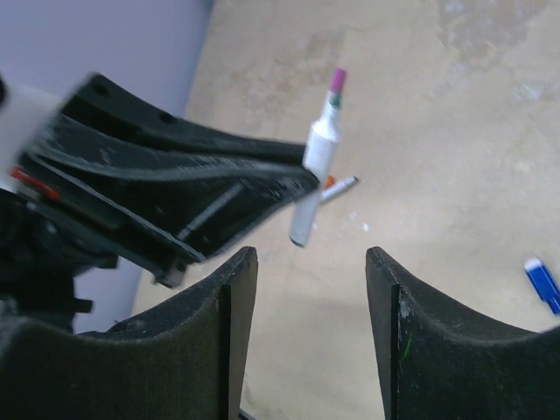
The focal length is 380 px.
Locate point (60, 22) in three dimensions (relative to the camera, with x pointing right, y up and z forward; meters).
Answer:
(-0.361, 0.311, 0.660)

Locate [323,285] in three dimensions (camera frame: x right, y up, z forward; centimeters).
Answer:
(4.6, -8.0, 39.6)

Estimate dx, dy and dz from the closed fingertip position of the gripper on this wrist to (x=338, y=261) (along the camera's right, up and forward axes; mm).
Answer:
(49, -35, 241)

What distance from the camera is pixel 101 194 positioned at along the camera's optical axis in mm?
178

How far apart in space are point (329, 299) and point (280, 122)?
25.7 cm

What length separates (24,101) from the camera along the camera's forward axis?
187 millimetres

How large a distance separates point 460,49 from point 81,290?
69.9 cm

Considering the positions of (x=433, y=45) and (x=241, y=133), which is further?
(x=241, y=133)

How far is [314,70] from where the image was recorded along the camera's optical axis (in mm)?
494

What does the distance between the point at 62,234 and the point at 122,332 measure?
0.18m

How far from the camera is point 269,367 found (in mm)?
426

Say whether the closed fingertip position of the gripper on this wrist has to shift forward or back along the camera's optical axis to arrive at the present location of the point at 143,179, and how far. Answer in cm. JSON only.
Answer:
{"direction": "forward", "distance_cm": 3.0}

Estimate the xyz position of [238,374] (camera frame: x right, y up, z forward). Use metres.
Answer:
(-0.012, -0.048, 0.111)

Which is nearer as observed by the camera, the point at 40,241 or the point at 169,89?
the point at 40,241

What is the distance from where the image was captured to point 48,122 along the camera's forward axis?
18.7cm

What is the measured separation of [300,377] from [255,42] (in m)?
0.51

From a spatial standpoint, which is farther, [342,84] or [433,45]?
[342,84]

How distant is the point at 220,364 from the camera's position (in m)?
0.09

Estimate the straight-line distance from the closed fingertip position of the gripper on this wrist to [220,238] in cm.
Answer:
6.9

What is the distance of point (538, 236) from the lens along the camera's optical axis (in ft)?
0.84

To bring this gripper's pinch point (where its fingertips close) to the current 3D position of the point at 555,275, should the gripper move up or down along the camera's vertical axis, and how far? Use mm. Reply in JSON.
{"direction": "down", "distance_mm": 28}

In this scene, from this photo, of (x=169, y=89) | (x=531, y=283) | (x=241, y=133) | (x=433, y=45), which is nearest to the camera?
(x=531, y=283)

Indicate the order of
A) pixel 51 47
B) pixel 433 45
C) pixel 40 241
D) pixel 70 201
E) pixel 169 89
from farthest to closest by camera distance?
pixel 169 89
pixel 51 47
pixel 433 45
pixel 40 241
pixel 70 201

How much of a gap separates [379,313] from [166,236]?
12.2 cm

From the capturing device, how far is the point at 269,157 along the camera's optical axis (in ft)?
0.60

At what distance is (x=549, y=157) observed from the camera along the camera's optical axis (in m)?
0.26

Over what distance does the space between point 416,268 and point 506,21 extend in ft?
0.76
